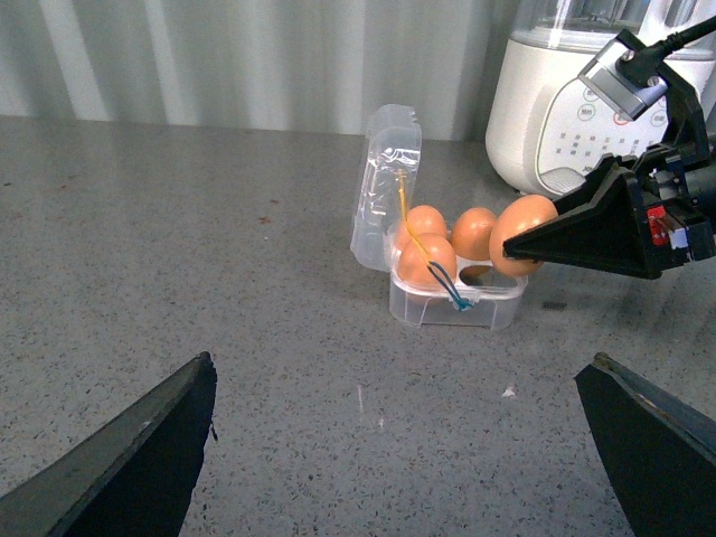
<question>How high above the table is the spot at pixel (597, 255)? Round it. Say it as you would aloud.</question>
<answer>Eight centimetres.</answer>
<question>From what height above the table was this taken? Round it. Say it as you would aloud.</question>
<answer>Twenty-one centimetres.</answer>
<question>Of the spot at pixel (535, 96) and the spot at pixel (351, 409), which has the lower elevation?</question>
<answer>The spot at pixel (351, 409).</answer>
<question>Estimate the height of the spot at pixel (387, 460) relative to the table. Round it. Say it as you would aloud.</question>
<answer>Zero centimetres.</answer>
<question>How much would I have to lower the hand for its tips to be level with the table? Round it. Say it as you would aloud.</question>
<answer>Fourteen centimetres.</answer>
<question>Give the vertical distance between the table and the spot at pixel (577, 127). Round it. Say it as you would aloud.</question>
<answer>Ten centimetres.</answer>
